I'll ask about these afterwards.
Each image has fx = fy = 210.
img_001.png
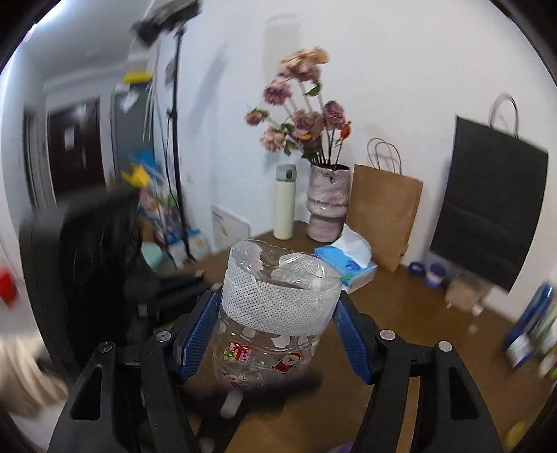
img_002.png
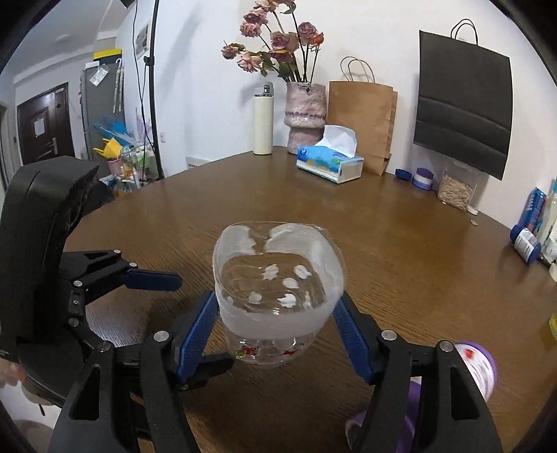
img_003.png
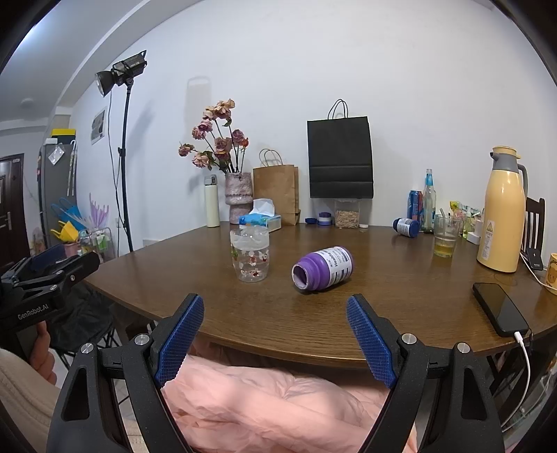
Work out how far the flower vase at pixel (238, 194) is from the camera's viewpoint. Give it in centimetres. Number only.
94.1
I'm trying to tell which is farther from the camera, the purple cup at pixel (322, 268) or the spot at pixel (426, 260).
spot at pixel (426, 260)
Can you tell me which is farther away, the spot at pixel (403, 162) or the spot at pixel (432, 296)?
spot at pixel (403, 162)
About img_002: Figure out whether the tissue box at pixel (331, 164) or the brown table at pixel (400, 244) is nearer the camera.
brown table
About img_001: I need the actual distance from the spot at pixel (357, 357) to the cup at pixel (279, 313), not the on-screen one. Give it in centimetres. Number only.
4.0
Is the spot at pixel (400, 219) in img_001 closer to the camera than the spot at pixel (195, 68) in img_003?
yep
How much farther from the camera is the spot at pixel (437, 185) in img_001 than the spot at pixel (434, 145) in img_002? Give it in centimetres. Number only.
7.5
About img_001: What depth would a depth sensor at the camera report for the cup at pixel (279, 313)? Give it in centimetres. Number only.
9.1
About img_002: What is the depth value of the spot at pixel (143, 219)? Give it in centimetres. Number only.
30.9
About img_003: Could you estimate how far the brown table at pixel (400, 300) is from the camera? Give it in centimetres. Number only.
28.7
